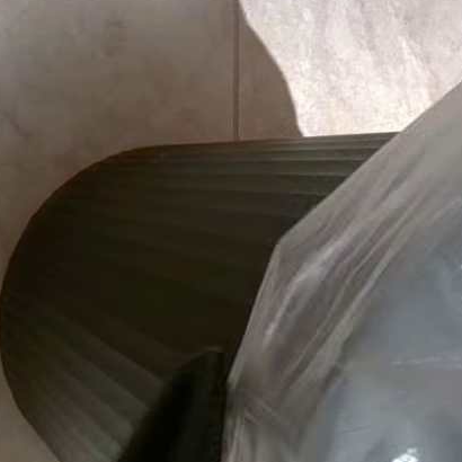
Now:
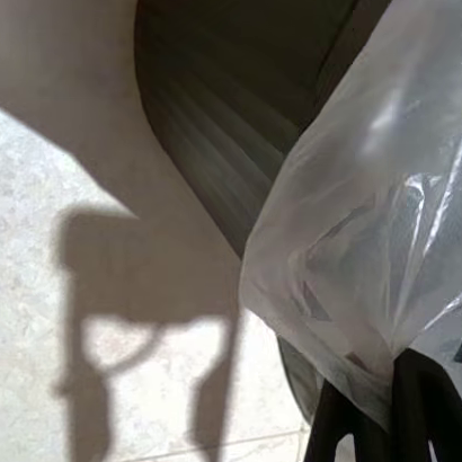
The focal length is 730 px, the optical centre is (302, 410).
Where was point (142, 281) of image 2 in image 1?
out of view
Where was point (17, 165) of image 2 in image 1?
out of view
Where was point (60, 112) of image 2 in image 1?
out of view
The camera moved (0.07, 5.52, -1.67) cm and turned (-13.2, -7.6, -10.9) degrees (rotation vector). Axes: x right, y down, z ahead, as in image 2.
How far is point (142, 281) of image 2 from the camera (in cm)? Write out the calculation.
In image 1: out of view, so can't triangulate
Estimated depth ≈ 48.5 cm
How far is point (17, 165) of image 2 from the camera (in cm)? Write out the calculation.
In image 1: out of view, so can't triangulate
Estimated depth ≈ 41.2 cm
